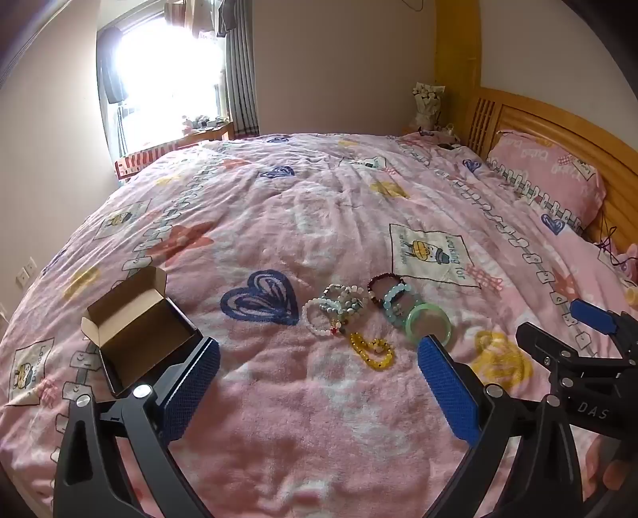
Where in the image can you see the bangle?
(429, 324)

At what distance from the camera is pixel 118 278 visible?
40.1 cm

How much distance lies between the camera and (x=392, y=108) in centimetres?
161.0

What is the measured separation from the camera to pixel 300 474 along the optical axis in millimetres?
194

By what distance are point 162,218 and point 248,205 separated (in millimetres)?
250

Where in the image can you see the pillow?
(546, 175)

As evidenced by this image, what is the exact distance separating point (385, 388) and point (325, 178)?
65.5cm

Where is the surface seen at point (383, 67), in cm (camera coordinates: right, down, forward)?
(53.1, -166.4, 140.0)

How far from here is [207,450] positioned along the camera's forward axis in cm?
20.3

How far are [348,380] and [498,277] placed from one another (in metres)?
0.375

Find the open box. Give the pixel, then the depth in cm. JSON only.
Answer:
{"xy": [136, 331], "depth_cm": 29.0}

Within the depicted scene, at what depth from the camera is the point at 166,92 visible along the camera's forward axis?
1.788m

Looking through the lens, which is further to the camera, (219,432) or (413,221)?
(413,221)

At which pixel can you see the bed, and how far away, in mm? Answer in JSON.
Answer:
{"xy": [319, 399], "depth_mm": 265}

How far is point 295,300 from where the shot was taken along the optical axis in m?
0.385

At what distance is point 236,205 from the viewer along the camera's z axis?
0.615 meters

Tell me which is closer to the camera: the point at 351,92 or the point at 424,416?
the point at 424,416

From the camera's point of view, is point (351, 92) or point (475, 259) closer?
point (475, 259)

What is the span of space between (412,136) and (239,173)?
3.628 feet

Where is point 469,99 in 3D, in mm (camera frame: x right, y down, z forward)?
(1052, -1205, 1120)

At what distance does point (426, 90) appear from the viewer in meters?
1.374
